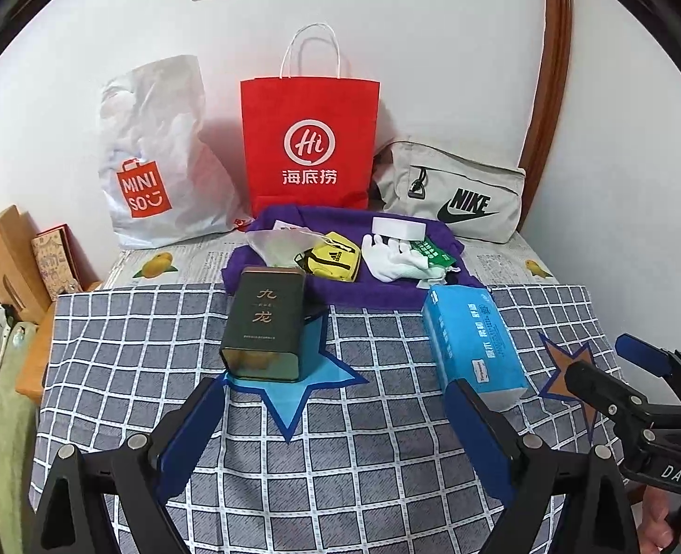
Q: Quick one: depth of the spot at pixel 338,468 (centimeters)? Digits only.
A: 22.5
Q: Quick one: depth of the spot at pixel 553,174 (centimeters)? Digits only.
A: 59.0
Q: Quick one: depth of the spot at pixel 183,345 (centimeters)? Digits only.
A: 30.8
Q: Quick one: depth of the spot at pixel 491,181 (centimeters)? Digits only.
A: 52.0
Q: Quick one: depth of the spot at pixel 183,417 (centimeters)? Digits only.
A: 7.4
